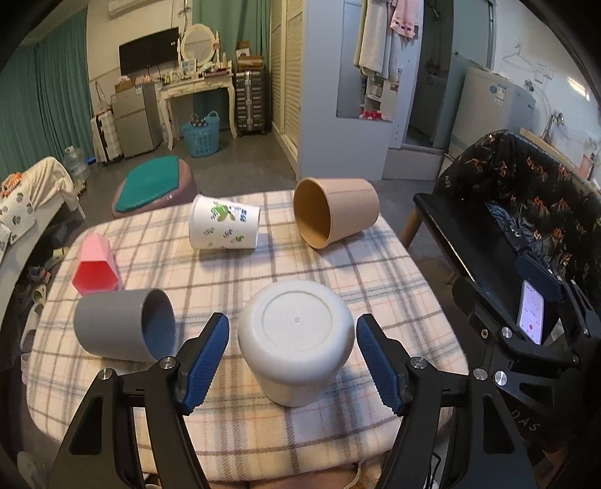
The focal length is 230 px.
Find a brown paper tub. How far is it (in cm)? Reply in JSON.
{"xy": [332, 209], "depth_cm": 24.2}
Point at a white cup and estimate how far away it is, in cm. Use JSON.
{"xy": [220, 223], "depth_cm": 25.4}
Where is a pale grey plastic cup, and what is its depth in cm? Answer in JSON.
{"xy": [124, 325], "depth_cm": 14.7}
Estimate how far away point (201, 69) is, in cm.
158.2
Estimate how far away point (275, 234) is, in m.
0.32
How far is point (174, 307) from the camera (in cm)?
23.5
